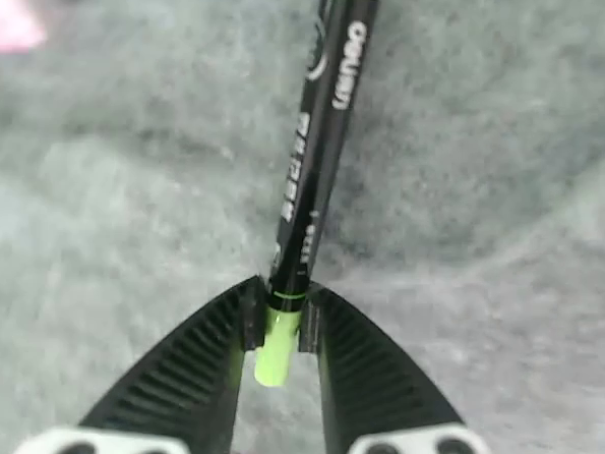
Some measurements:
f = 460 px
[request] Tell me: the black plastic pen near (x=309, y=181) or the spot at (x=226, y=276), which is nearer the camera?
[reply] black plastic pen near (x=309, y=181)
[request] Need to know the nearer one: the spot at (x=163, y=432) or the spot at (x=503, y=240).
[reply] spot at (x=163, y=432)
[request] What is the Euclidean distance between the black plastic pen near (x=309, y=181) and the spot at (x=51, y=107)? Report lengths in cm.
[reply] 6.7
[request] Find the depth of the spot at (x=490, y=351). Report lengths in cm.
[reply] 16.0
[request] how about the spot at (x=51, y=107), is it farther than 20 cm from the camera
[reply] no
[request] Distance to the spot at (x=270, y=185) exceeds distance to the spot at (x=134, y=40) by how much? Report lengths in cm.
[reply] 2.1
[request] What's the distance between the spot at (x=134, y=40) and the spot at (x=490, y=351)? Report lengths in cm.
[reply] 14.4
